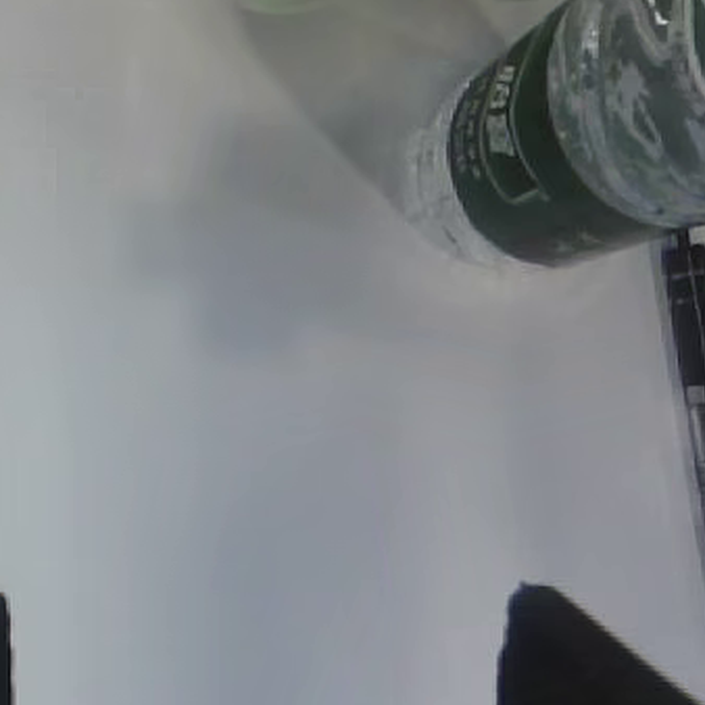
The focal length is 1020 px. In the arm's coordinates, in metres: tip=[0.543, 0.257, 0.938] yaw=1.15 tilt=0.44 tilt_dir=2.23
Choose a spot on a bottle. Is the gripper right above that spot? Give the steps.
Bottle: at (655, 113)
Spot straight below the gripper: (118, 518)
Error right in the picture ≈ 0.084 m
Error up in the picture ≈ 0.084 m
Picture right, in the arm's axes = (cos(yaw), sin(yaw)) = (cos(1.15), sin(1.15)) = (0.408, 0.913)
Picture up, in the arm's axes = (-sin(yaw), cos(yaw)) = (-0.913, 0.408)
Move = error right × picture right + error up × picture up = 0.084 × (0.408, 0.913) + 0.084 × (-0.913, 0.408) = (-0.042, 0.111) m
Target = tip + move = (0.543, 0.257) + (-0.042, 0.111) = (0.501, 0.368) m
Length of the move = √((-0.042)² + 0.111²) = 0.119 m
Lined up (within 0.02 m)? 0.119 ≥ 0.02, so no
